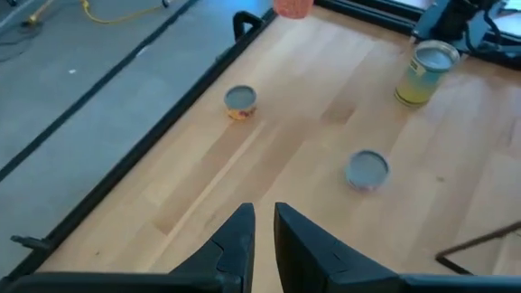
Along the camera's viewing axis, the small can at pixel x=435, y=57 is 0.493 m out.
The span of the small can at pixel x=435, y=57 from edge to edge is 0.064 m.
